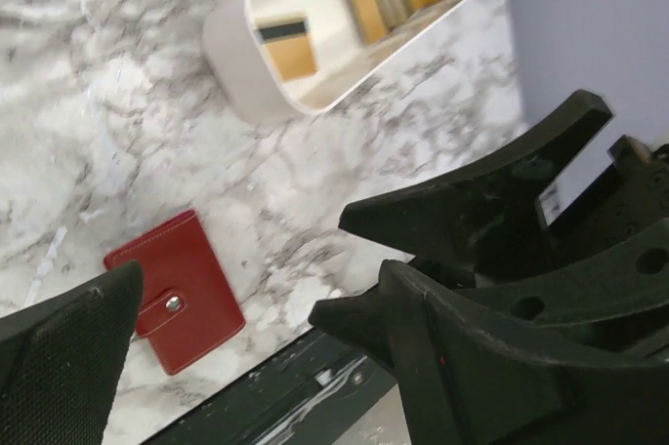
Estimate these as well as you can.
Question: How much does the wrist need to advance for the fingertips to be even with the red card holder at pixel (189,320), in mm? A rough figure will do.
Answer: 62 millimetres

Question: Horizontal alignment with the red card holder at pixel (189,320) requires moving which way, left or right?
Answer: left

